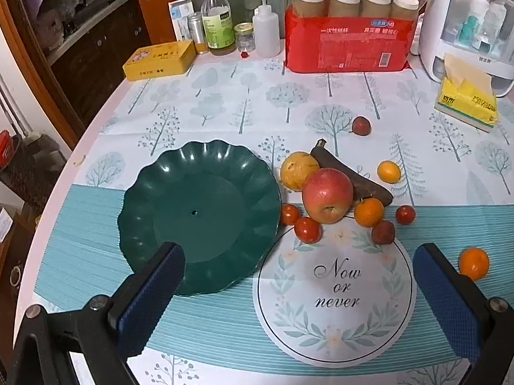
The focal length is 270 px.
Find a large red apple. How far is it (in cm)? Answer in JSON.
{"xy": [328, 190], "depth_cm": 32.1}
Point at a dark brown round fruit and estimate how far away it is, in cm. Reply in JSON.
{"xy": [382, 232], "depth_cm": 32.4}
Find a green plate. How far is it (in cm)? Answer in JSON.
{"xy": [210, 198], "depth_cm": 37.7}
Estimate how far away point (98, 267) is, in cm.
30.9
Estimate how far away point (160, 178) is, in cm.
39.1
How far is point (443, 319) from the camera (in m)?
0.077
